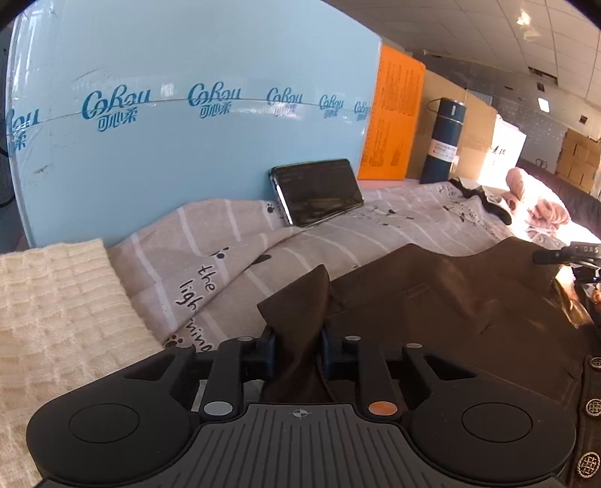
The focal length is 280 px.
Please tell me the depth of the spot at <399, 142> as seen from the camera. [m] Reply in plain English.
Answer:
The z-distance from the camera to the spot at <399, 142> is 0.525 meters.
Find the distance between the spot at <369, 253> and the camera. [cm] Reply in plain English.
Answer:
Relative to the camera, the spot at <369, 253> sits at a depth of 24.7 centimeters.
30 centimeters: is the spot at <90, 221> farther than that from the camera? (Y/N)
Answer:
N
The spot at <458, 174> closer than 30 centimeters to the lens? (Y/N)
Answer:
N
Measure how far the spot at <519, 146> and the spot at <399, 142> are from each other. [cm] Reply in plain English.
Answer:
The spot at <399, 142> lies at a distance from the spot at <519, 146> of about 64.7 centimeters.
